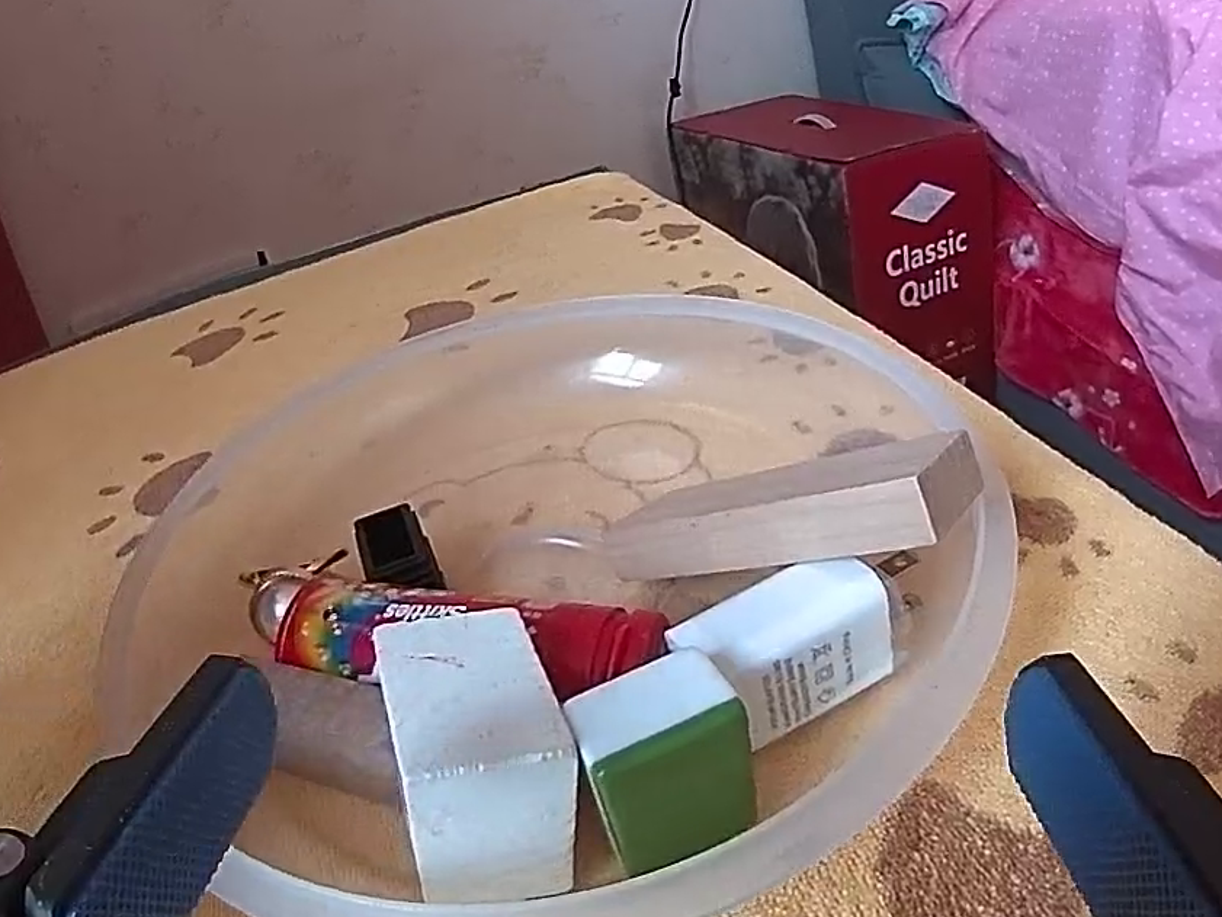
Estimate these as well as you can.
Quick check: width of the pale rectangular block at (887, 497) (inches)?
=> 0.8 inches.
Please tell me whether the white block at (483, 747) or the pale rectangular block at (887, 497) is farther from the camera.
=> The pale rectangular block.
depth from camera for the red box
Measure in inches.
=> 46.7 inches.
